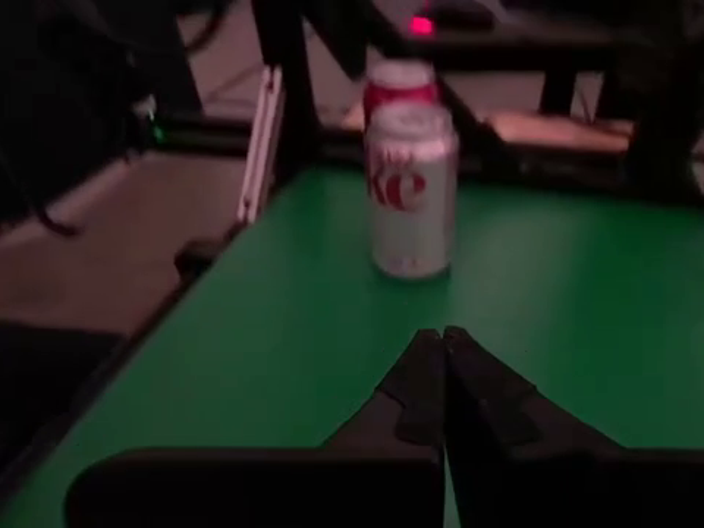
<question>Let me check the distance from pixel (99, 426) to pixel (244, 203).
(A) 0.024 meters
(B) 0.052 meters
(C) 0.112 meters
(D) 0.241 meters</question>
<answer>D</answer>
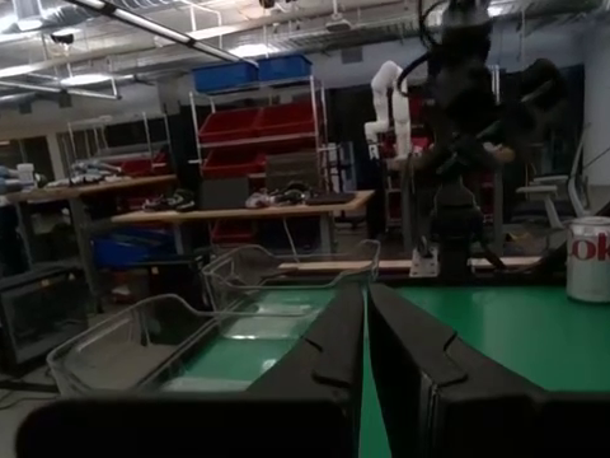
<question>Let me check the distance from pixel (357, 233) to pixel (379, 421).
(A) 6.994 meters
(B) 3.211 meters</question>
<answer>B</answer>
